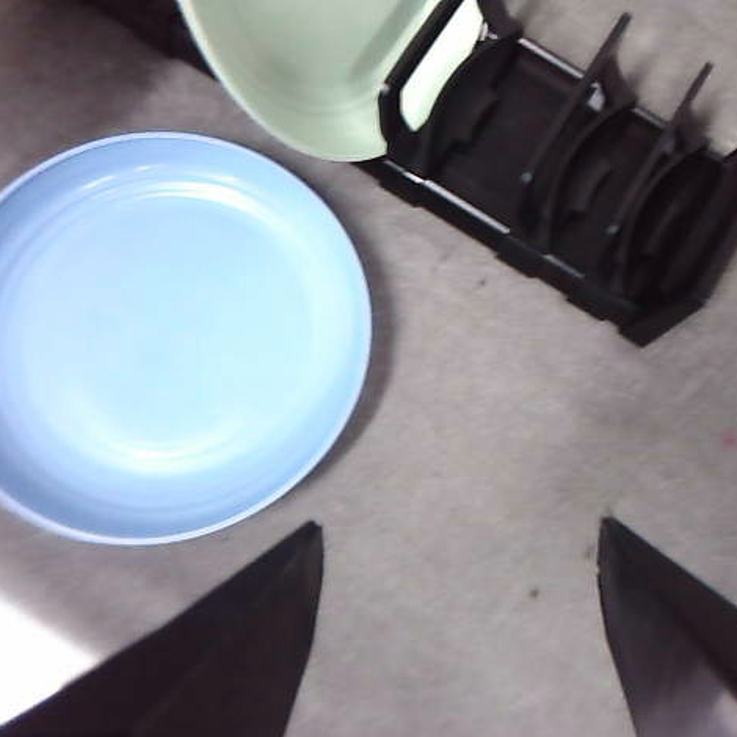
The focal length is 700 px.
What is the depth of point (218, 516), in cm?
32.2
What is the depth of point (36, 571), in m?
0.333
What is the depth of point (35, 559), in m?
0.334
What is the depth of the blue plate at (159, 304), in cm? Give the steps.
Actual size: about 19.7 cm
Edges: (158, 134), (158, 541)
Apparent size = 541 - 134 = 407 px
Depth = focal length * actual size / apparent size = 700 * 19.7 / 407 = 33.9 cm
